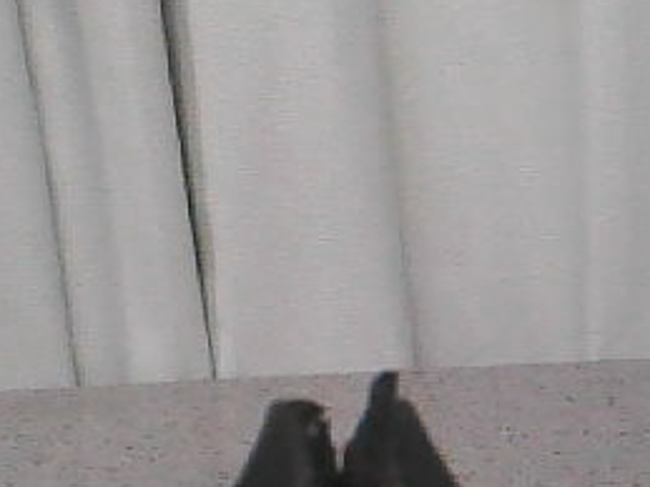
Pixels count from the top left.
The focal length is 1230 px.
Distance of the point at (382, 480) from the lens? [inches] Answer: 3.8
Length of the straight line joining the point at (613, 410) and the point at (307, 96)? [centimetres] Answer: 20.8
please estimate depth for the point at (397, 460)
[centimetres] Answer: 10.0
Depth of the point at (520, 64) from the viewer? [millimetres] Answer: 617
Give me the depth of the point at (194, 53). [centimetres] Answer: 60.1
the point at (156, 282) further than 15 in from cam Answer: Yes
